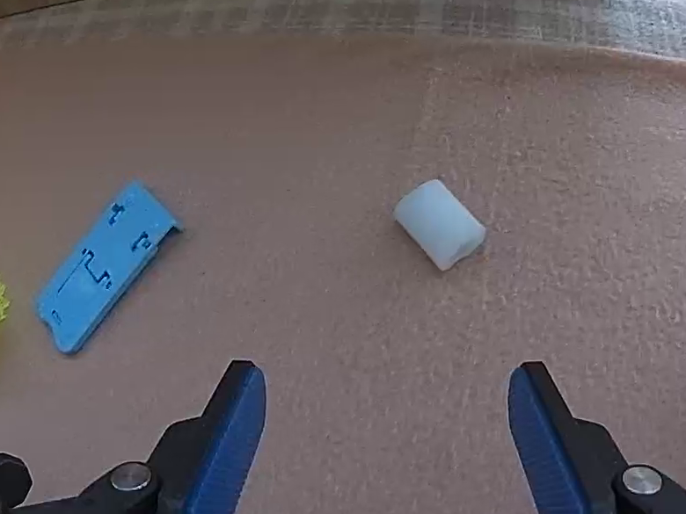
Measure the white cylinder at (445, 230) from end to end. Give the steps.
Physical size ≈ 3.1 cm
Opposite edges: (410, 190), (468, 256)
Size in the image = √((468 − 410)² + (256 − 190)²) = 88 px
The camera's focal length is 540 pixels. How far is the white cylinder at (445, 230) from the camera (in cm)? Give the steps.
Distance from the camera = focal length × physical size ÷ size in the image = 540 × 3.1 ÷ 88 = 19.0 cm
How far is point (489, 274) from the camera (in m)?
0.189
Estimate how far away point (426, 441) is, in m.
0.167
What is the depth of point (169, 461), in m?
0.080
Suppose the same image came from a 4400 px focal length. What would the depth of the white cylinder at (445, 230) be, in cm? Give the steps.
Distance from the camera = focal length × physical size ÷ size in the image = 4400 × 3.1 ÷ 88 = 155.0 cm
